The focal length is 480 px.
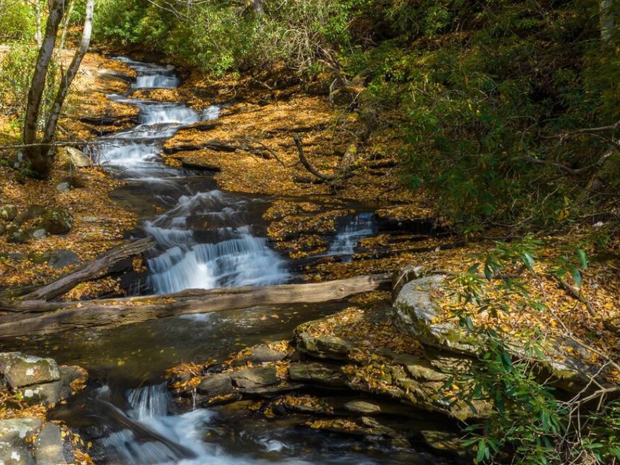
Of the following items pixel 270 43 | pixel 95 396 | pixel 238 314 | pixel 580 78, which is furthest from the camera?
pixel 270 43

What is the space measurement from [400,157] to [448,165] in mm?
3272

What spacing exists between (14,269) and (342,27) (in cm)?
1329

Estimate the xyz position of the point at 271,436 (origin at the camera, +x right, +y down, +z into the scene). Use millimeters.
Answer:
(-489, 2507, 5688)

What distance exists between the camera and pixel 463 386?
424 centimetres

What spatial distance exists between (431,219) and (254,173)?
18.5 feet

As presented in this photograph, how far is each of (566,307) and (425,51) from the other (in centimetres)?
1168

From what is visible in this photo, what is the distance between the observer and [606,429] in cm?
397

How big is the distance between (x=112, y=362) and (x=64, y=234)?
14.3 feet

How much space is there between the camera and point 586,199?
612 centimetres

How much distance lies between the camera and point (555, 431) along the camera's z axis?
3674 millimetres

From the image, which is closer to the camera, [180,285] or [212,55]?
[180,285]

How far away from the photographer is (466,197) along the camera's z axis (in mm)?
6774

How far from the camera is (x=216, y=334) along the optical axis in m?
7.45

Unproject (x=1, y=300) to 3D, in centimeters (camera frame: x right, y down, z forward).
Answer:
(-470, 103, 660)

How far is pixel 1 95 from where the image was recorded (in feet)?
46.8

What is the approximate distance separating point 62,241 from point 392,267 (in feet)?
21.9

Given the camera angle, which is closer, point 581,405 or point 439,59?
point 581,405

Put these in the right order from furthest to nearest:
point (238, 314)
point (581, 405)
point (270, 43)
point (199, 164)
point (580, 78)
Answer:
point (270, 43), point (199, 164), point (580, 78), point (238, 314), point (581, 405)

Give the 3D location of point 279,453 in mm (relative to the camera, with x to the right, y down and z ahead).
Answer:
(-374, 2598, 5451)

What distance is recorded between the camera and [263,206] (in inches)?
479

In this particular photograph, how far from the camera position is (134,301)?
769 cm
